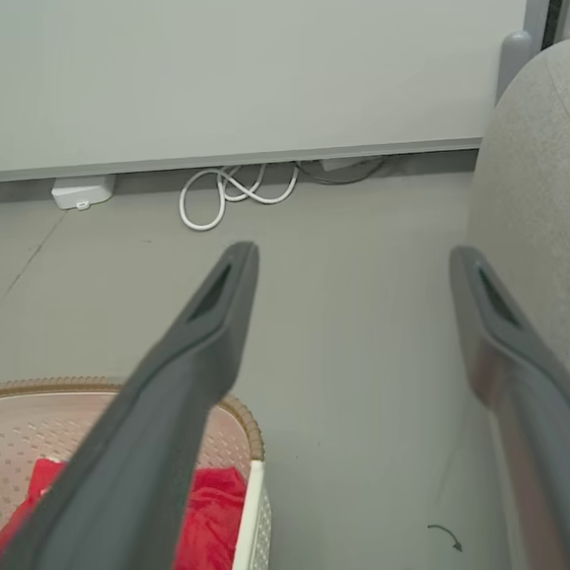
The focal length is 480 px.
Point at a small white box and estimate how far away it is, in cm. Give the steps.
Location: (78, 193)
Endpoints: (52, 195), (112, 191)
Span in the image = √((112 - 52)² + (195 - 191)²) = 60 px
Physical span ≈ 10.0 cm
Depth = focal length · physical span / span in the image = 480 · 10.0 / 60 = 80.0 cm
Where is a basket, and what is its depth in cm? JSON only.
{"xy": [34, 415], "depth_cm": 41.3}
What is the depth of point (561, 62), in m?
0.355
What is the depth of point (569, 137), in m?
0.295
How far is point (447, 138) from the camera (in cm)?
74.9
